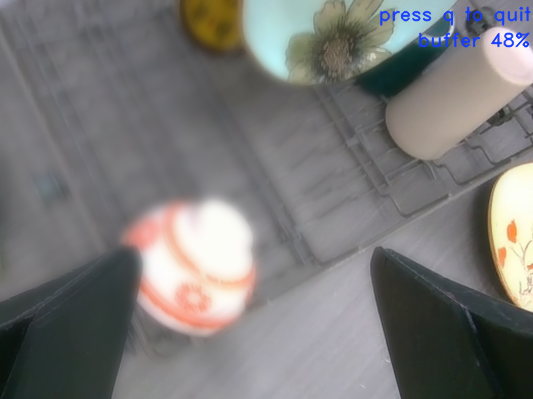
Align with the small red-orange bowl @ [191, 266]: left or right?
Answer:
Left
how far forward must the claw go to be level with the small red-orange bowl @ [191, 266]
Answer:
Roughly 6.3 cm
